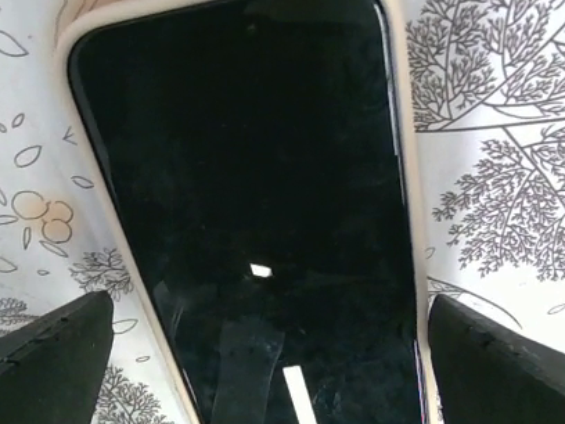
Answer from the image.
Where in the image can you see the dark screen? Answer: (258, 216)
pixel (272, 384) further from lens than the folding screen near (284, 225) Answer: I don't see a folding screen.
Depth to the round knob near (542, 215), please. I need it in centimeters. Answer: I can't tell, because I don't see any round knob.
